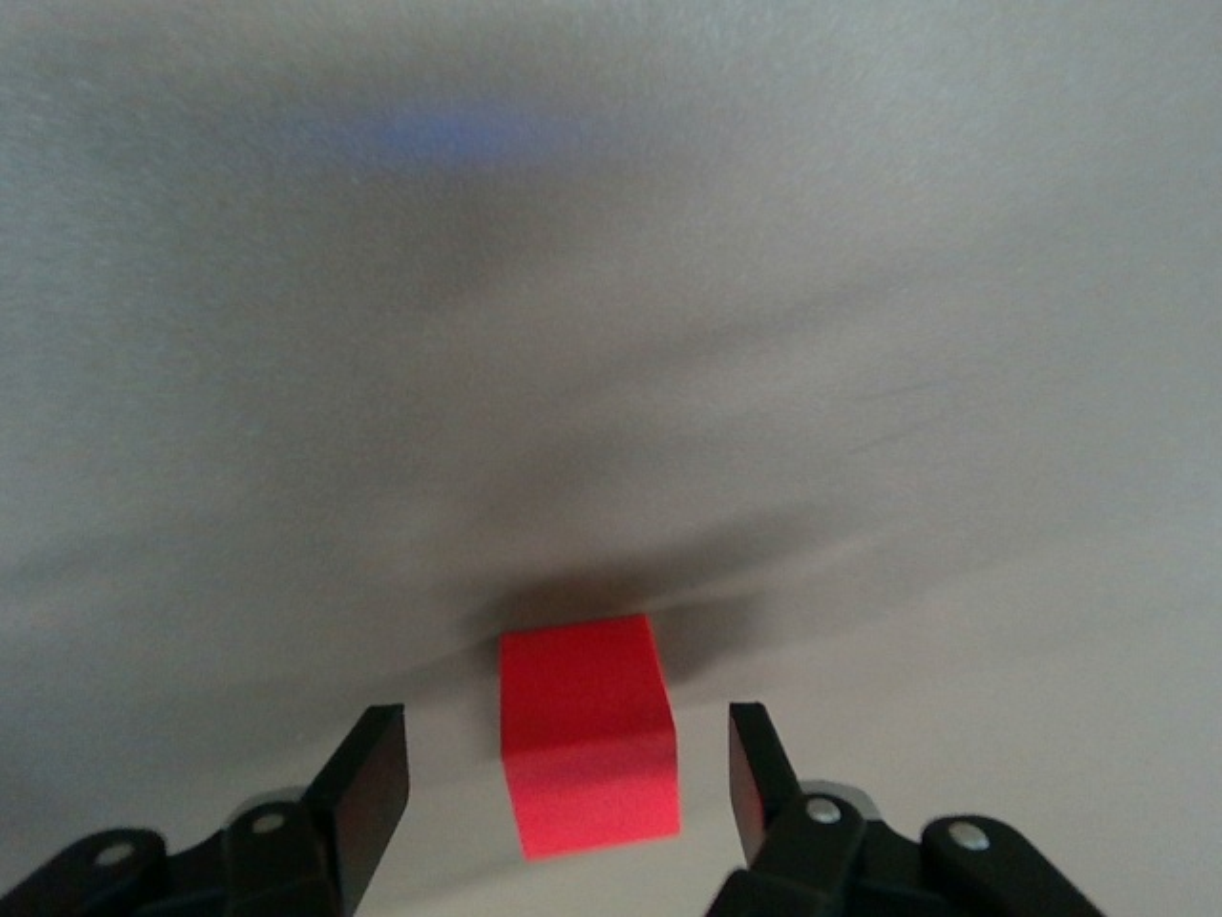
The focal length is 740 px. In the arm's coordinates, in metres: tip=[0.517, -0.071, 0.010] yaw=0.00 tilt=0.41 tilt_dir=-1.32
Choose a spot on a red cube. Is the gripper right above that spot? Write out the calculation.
Red cube: pixel (589, 738)
Where the gripper would land: (567, 730)
Error right in the image ≈ 0.004 m
Error up in the image ≈ 0.014 m
Image right, in the arm's axes = (cos(yaw), sin(yaw)) = (cos(0.00), sin(0.00)) = (1.000, 0.000)
Image up, in the arm's axes = (-sin(yaw), cos(yaw)) = (0.000, 1.000)
Move = error right × image right + error up × image up = 0.004 × (1.000, 0.000) + 0.014 × (0.000, 1.000) = (0.004, 0.014) m
Goal = tip + move = (0.517, -0.071) + (0.004, 0.014) = (0.521, -0.057) m
Length of the move = √(0.004² + 0.014²) = 0.015 m
Lined up (within 0.02 m)? 0.015 < 0.02, so yes
